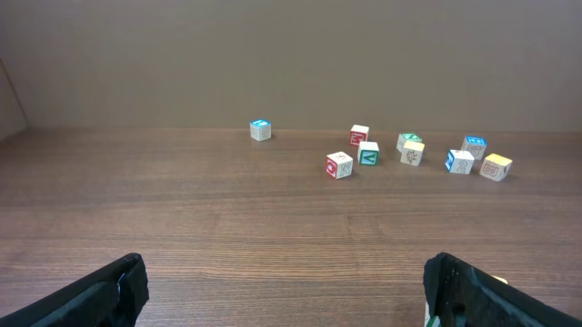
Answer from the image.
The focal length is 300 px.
Depth to the white cube at pixel (340, 162), please. Report lengths in inches. Round it. Approx. 18 in
Relative to the gripper, how far over to the left or right is the white cube at pixel (340, 162), in inches? Round it. Right by 3 in
